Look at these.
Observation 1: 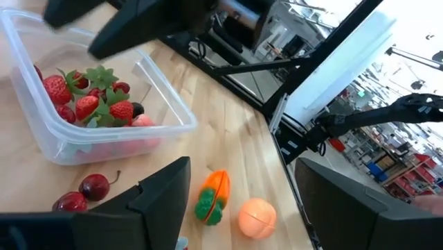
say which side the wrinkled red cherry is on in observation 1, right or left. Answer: Left.
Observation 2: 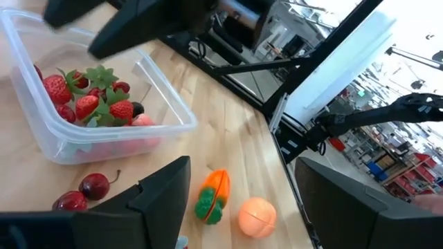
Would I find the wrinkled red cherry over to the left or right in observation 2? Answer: Left.
